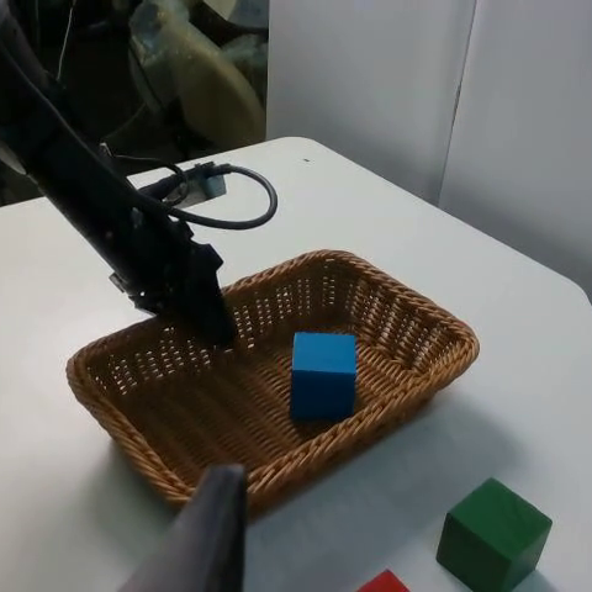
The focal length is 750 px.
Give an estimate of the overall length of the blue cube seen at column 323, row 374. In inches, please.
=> 2.8
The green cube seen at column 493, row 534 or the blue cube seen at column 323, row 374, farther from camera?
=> blue cube
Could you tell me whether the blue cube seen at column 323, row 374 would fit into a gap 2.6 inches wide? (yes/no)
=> yes
